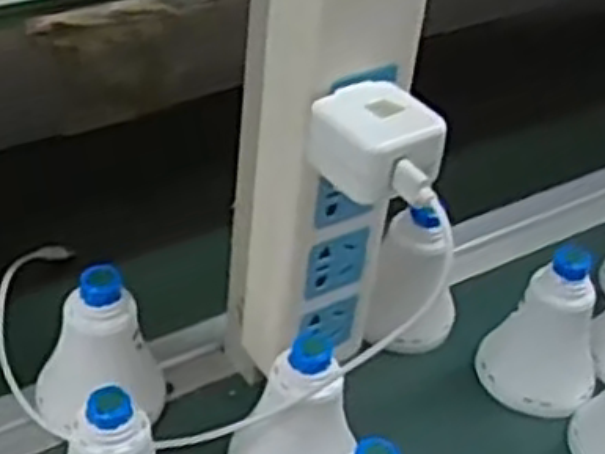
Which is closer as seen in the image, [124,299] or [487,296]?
[124,299]

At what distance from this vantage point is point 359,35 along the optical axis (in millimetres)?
404

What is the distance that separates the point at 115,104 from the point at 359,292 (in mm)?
315

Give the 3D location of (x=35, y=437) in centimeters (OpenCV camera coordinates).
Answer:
(-13.4, 10.6, 51.1)

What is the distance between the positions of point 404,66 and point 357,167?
0.198 ft

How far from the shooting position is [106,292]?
19.09 inches

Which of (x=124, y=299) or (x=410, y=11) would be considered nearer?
(x=410, y=11)

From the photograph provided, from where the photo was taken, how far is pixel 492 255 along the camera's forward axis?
782 millimetres

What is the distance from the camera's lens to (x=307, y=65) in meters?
0.399

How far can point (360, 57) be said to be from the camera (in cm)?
41.2

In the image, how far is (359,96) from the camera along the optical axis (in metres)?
0.399

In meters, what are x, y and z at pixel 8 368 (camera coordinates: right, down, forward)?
(-0.153, 0.074, 0.533)

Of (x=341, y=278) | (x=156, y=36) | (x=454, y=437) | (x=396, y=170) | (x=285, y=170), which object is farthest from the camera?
(x=156, y=36)

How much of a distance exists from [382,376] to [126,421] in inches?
7.69

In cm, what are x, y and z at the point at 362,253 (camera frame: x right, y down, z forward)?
(2.8, 1.3, 48.2)

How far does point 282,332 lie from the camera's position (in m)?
0.489

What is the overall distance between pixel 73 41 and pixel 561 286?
364 mm

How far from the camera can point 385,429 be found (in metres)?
0.566

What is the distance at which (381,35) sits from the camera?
0.412 metres

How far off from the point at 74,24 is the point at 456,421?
1.208ft

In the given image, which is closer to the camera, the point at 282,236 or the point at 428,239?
the point at 282,236

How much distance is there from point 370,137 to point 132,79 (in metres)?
0.383

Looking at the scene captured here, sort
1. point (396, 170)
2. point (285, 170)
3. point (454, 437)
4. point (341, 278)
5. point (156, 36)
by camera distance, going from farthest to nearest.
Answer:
point (156, 36), point (454, 437), point (341, 278), point (285, 170), point (396, 170)
